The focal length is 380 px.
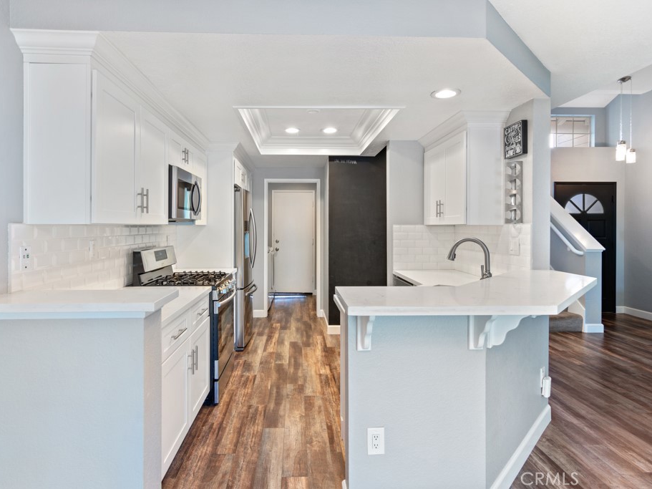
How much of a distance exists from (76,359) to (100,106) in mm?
1138

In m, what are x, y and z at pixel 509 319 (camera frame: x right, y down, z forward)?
(0.75, 0.31, 1.59)

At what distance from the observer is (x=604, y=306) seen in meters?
5.93

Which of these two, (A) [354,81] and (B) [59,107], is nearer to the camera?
(B) [59,107]

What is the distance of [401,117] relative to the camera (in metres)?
2.97

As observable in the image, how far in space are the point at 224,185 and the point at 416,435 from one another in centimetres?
293

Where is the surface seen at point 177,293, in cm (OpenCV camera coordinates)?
(-63, 21, 158)

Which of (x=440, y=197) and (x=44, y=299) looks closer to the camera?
(x=44, y=299)

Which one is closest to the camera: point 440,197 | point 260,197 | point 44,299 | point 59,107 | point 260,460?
point 44,299

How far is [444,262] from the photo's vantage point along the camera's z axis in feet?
12.8

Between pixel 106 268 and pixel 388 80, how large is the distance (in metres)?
2.12

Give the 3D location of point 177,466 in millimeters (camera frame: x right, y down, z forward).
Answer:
(-786, 1168, 1982)

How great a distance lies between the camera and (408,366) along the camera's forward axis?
161 cm

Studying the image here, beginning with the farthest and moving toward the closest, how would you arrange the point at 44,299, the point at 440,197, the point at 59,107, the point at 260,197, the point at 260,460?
the point at 260,197 > the point at 440,197 > the point at 260,460 > the point at 59,107 > the point at 44,299

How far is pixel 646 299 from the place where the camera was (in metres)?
5.45

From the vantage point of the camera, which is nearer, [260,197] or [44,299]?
[44,299]

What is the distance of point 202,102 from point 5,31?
1123mm

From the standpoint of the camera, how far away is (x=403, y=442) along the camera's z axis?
1616mm

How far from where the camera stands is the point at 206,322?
2.64 meters

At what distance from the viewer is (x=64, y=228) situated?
1.99 m

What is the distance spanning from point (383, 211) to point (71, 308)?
3.89 metres

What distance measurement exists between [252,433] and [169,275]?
4.94ft

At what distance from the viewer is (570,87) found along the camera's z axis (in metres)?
2.77
